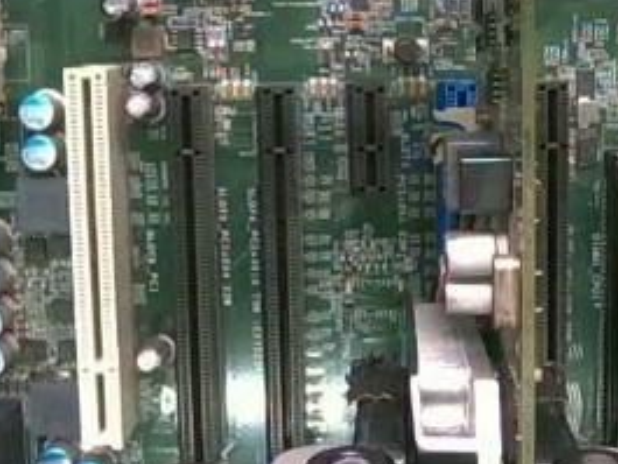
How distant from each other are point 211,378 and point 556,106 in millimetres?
103

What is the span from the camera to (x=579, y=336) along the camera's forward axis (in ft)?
0.72

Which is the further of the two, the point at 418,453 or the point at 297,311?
the point at 297,311

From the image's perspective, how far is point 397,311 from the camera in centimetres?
22.0

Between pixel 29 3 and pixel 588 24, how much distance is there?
0.422ft

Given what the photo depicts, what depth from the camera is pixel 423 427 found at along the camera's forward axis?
127 millimetres

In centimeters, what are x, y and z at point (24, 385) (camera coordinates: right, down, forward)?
(-6.6, 3.5, 22.9)

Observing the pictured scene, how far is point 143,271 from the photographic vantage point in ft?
0.73

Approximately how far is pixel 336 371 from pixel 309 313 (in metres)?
0.02

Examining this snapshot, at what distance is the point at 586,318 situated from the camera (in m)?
0.22

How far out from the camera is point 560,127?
202 millimetres

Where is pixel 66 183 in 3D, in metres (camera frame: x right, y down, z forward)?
(-0.054, -0.011, 0.213)

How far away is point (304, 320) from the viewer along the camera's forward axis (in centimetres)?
22.2

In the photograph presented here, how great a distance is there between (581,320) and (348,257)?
58 mm

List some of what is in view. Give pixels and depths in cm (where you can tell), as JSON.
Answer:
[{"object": "motherboard", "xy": [355, 12], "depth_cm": 20.7}, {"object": "gpu", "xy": [486, 245]}]

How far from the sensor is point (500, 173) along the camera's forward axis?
133mm
